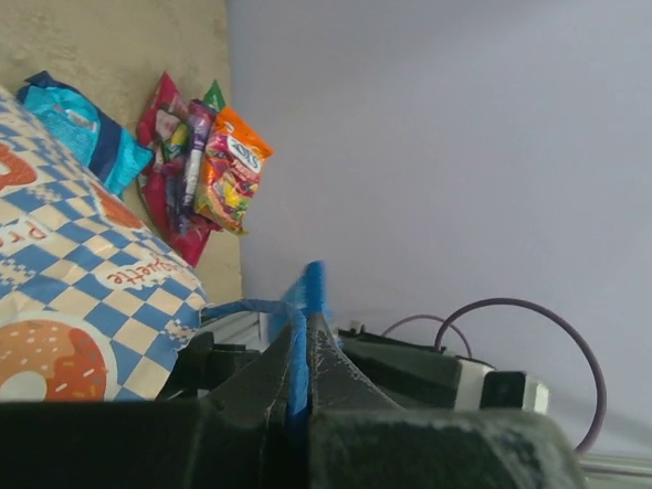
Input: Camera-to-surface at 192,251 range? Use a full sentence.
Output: Relative to the camera, the surface at 192,251 sits at a depth of 27.2 inches.
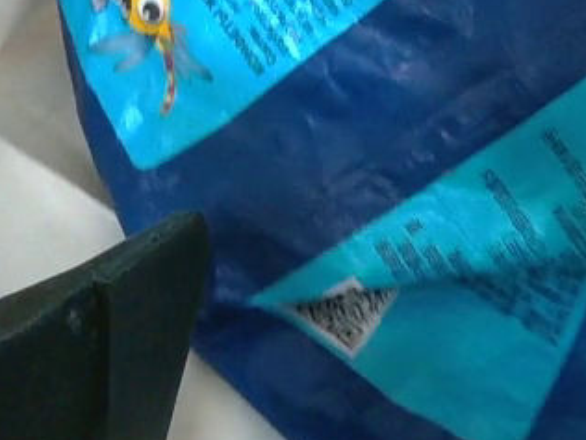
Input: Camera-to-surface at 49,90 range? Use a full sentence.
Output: Relative to the camera, the surface at 49,90 sits at a depth of 8.9 inches.
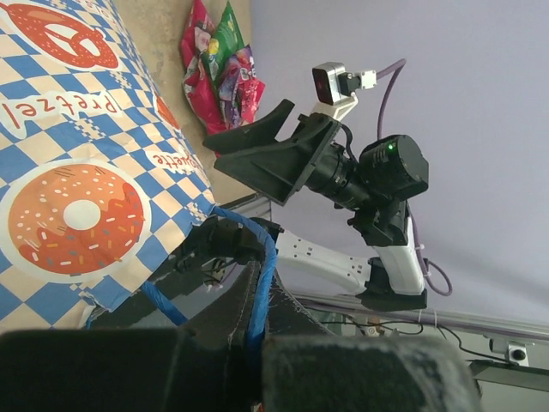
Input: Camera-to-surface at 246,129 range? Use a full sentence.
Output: Relative to the camera, the surface at 246,129 sits at a depth of 16.0 inches.
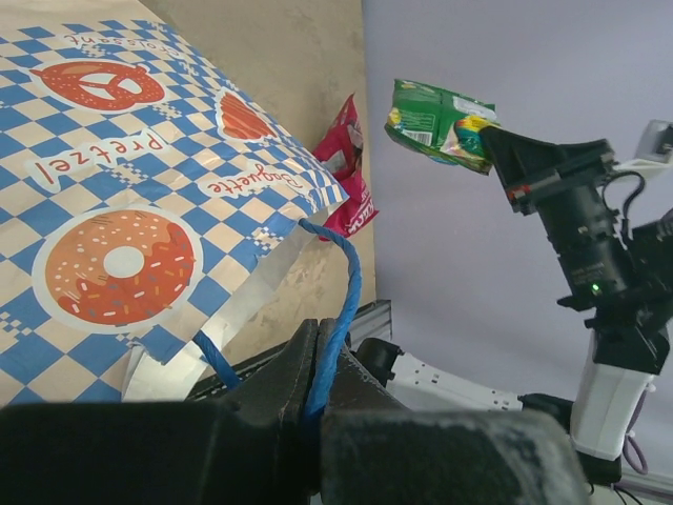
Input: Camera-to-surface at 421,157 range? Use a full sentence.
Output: Relative to the camera, the surface at 421,157 sits at a depth of 34.8 inches.
